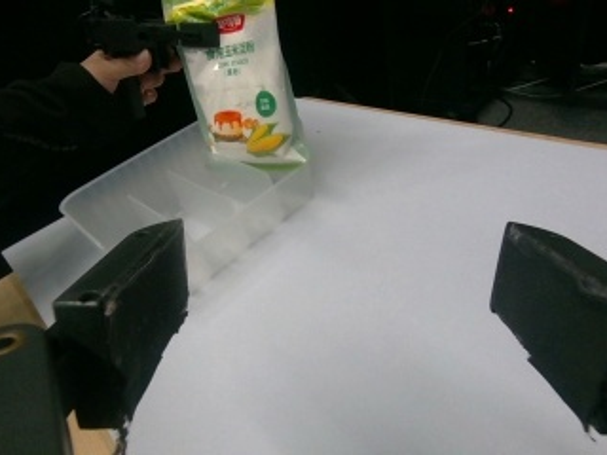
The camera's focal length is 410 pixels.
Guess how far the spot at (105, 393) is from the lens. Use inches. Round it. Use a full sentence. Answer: The distance between the lens and the spot at (105, 393) is 3 inches.
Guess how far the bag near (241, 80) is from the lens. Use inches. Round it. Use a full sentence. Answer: The distance between the lens and the bag near (241, 80) is 17 inches.
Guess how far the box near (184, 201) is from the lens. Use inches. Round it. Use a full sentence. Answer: The distance between the lens and the box near (184, 201) is 19 inches.
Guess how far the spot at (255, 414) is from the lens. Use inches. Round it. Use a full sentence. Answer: The distance between the lens and the spot at (255, 414) is 11 inches.
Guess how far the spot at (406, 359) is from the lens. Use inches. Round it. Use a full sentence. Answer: The distance between the lens and the spot at (406, 359) is 12 inches.
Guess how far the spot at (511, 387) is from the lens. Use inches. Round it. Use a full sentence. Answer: The distance between the lens and the spot at (511, 387) is 10 inches.
